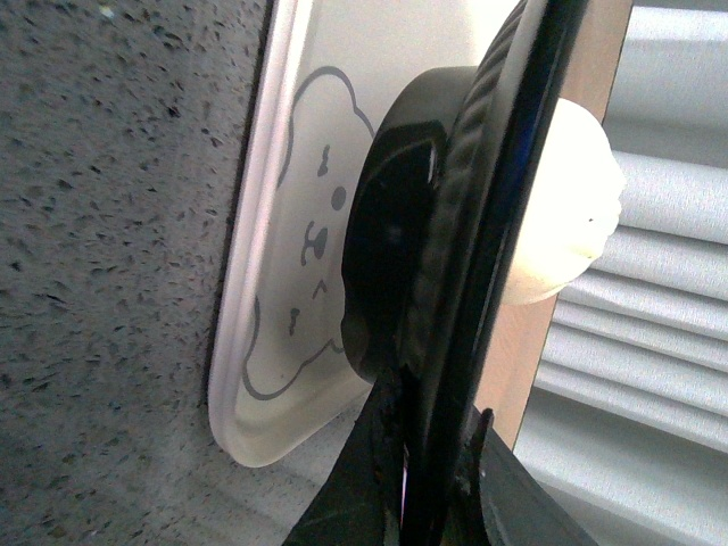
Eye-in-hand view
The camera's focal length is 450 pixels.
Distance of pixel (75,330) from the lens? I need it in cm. It's about 8.5 cm away.
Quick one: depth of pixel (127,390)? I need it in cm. Approximately 10.1 cm.
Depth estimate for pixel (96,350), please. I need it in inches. That's 3.6 in.
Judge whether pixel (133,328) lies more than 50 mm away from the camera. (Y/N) Y
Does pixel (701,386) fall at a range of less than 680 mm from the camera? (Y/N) Y
